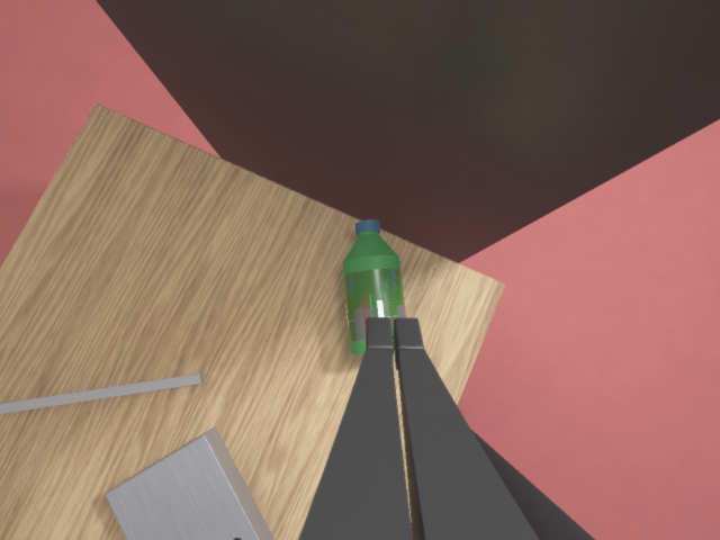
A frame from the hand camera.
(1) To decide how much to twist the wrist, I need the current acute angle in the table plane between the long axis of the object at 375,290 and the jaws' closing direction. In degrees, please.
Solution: 84°
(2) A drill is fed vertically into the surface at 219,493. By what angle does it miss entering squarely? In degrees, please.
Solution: 0°
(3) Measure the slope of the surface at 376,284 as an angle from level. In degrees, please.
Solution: 2°
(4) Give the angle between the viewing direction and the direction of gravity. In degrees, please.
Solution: 8°
